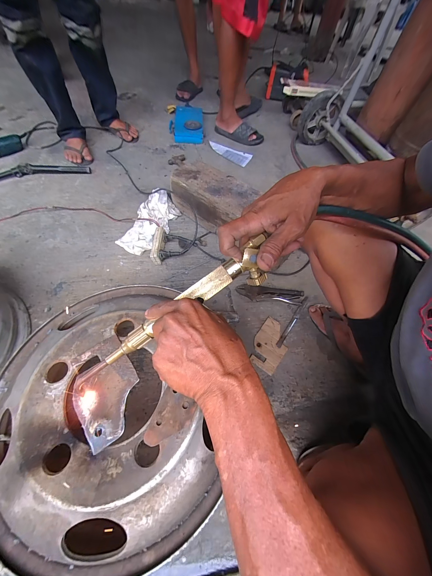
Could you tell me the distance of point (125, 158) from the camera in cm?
105.0

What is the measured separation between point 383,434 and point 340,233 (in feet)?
1.008

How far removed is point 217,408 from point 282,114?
1.992 metres

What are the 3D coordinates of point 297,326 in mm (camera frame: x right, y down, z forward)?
(249, 116, 660)

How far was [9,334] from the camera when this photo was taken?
1.784ft

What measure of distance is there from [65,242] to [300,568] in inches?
36.33

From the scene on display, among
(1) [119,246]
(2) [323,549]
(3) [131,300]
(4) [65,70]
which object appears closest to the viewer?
(2) [323,549]

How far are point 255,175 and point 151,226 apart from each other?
59.6 centimetres

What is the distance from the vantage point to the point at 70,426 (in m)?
0.316

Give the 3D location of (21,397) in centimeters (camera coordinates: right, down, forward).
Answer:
(-30.4, 17.2, 33.9)

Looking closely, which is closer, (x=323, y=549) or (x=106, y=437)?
(x=323, y=549)

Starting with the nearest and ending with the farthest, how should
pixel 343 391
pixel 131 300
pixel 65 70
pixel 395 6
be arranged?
pixel 131 300 → pixel 343 391 → pixel 395 6 → pixel 65 70

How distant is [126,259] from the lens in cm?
74.3

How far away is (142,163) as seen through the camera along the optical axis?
3.481 feet

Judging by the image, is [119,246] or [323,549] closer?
[323,549]

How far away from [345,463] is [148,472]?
24.4cm

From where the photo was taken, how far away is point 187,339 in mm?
199

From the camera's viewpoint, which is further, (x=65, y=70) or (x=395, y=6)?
(x=65, y=70)

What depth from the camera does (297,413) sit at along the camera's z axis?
1.762 feet

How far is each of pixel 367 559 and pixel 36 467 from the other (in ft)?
1.248

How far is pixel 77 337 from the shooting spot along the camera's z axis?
387 mm

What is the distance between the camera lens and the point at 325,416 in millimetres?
527

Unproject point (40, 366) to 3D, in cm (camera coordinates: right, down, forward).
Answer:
(-29.2, 13.1, 36.0)
